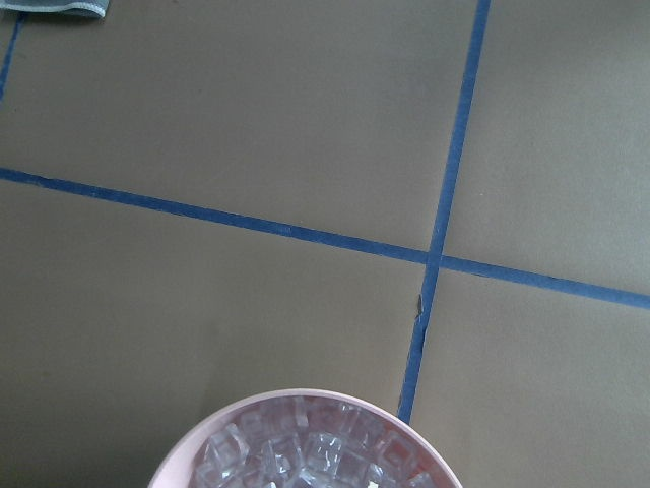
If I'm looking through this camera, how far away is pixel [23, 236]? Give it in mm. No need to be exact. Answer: 403 mm
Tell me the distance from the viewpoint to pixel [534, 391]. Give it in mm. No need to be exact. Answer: 351 mm
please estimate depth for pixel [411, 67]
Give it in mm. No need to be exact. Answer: 388 mm
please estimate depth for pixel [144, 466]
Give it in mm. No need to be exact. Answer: 371 mm
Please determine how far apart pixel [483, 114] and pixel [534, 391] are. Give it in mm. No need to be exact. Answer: 219 mm
